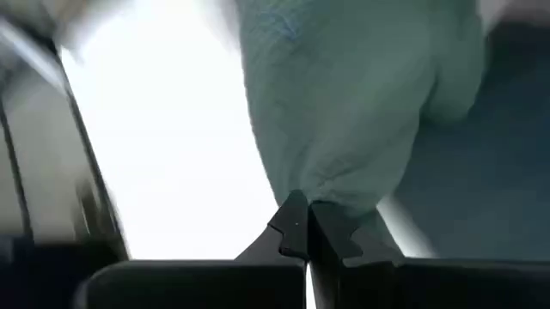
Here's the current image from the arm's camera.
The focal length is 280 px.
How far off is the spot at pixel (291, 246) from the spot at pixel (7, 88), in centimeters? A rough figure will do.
90 cm
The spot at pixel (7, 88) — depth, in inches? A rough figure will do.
26 in
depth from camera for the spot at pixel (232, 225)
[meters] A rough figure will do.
0.38 m
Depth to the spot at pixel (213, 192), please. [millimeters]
402 mm
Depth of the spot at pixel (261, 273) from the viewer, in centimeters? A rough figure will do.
3 cm
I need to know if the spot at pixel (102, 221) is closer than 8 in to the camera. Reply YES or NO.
NO
